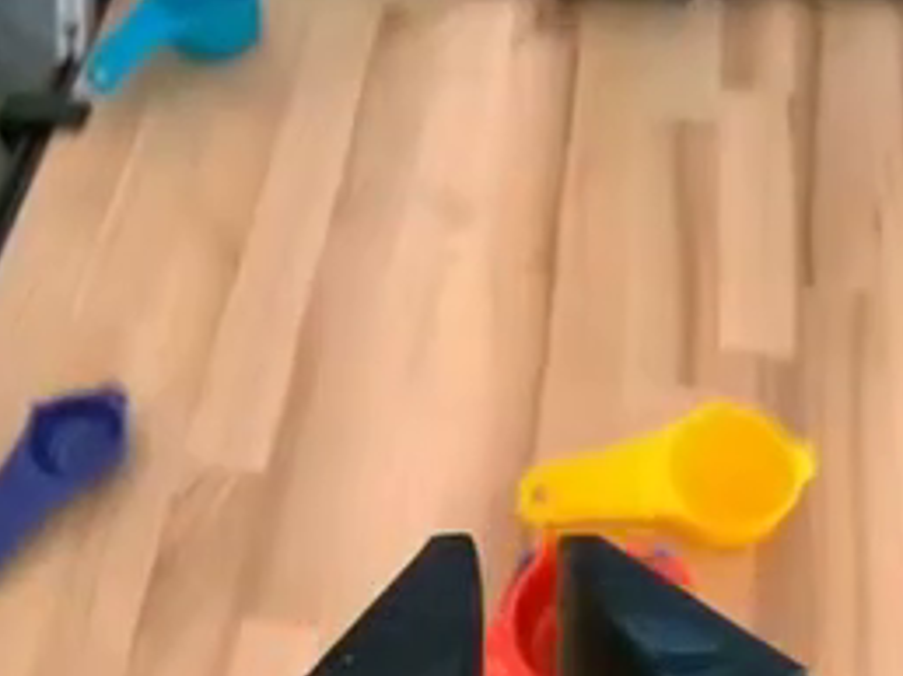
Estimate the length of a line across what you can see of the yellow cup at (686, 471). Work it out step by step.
Real size ≈ 10.9 cm
Endpoints: (568, 458), (801, 484)
Size in pixels = sqrt((801 - 568)^2 + (484 - 458)^2) = 234 px
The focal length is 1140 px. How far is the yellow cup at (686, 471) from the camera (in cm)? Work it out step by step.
Distance from the camera = focal length * real size / size in pixels = 1140 * 10.9 / 234 = 53.1 cm
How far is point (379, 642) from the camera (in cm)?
8.0
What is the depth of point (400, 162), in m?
0.712
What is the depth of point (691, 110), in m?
0.723
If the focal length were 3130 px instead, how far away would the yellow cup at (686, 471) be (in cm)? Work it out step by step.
Distance from the camera = focal length * real size / size in pixels = 3130 * 10.9 / 234 = 145.8 cm
